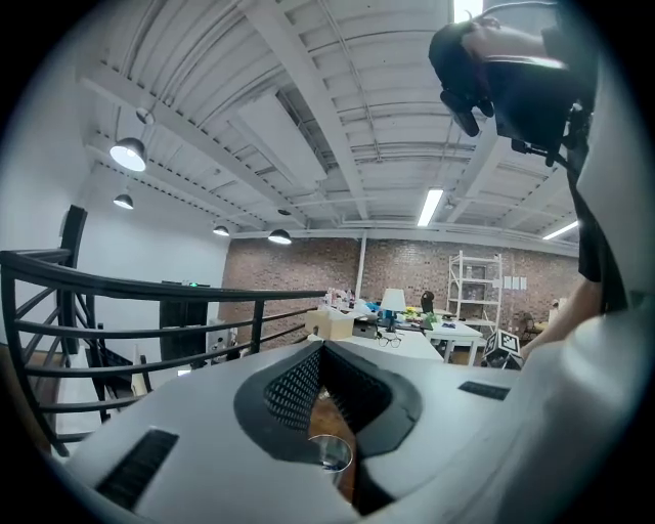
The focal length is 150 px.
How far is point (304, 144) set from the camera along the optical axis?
1621mm

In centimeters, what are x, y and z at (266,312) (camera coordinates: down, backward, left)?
(170.1, -471.1, 199.7)

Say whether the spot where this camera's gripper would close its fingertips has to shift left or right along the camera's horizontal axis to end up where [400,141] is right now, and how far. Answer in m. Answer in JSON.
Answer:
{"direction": "right", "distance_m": 0.975}

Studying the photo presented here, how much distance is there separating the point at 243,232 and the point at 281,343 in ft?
14.467

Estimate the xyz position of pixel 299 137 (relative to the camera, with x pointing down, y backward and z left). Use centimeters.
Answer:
(-143.0, -151.1, 33.3)

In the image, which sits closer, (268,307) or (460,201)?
(460,201)

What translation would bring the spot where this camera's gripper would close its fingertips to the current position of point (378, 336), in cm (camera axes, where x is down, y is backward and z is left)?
(48.5, -89.9, -34.7)

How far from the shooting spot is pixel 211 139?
1.701 meters

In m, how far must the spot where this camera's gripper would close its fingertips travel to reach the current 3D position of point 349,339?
0.973

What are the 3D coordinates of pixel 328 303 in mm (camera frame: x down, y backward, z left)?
(508, -1791, 0)

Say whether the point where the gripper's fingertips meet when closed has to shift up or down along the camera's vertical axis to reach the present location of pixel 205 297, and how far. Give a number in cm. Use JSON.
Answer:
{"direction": "down", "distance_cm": 14.5}

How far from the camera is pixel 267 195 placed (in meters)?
3.089

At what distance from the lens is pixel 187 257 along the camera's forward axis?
4.279 meters

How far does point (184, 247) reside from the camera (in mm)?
4136

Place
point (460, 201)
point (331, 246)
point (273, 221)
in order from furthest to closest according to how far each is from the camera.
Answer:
1. point (273, 221)
2. point (331, 246)
3. point (460, 201)

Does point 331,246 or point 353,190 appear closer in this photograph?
point 353,190

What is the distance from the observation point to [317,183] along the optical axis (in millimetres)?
2471

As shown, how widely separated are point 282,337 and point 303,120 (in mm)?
5050

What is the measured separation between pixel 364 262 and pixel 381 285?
71.8cm

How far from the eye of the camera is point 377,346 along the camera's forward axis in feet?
2.823

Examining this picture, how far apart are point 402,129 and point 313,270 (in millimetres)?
3830

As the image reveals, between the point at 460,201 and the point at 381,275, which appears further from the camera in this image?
the point at 381,275

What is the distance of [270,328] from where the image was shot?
14.795 feet

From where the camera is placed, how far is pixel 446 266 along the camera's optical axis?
10.720ft

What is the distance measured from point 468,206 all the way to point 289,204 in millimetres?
4140

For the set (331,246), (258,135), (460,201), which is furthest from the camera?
(331,246)

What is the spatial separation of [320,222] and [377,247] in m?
1.928
